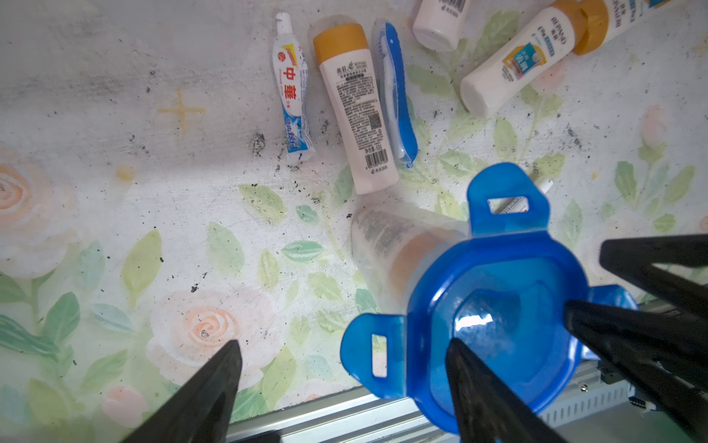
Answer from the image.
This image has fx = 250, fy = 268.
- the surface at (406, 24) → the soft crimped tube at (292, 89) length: 11.4 cm
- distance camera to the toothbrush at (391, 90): 20.6 cm
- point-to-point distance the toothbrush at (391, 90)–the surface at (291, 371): 26.0 cm
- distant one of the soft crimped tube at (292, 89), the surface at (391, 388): the soft crimped tube at (292, 89)
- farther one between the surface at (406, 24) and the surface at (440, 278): the surface at (406, 24)
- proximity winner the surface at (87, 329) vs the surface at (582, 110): the surface at (87, 329)
